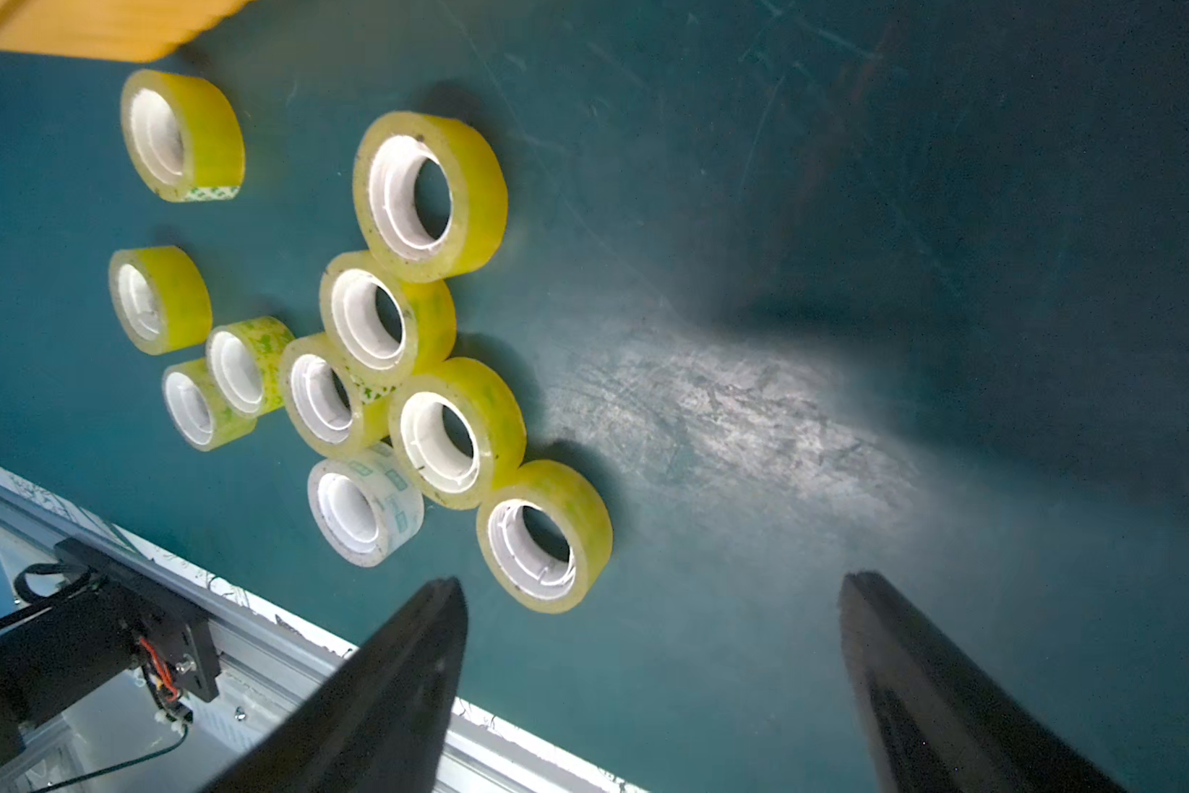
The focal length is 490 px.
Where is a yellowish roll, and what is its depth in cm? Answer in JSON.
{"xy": [153, 276], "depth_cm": 22.3}
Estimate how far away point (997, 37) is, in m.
0.10
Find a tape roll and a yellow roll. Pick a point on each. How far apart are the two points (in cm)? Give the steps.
Tape roll: pixel (182, 134), depth: about 19.1 cm
Yellow roll: pixel (548, 583), depth: about 17.4 cm
Difference across the image: about 21.5 cm
Depth difference = 19.1 - 17.4 = 1.7 cm
Distance = sqrt(difference across the image^2 + depth difference^2) = sqrt(21.5^2 + 1.7^2) = 21.6 cm
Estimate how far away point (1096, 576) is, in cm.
11.7
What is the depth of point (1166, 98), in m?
0.09
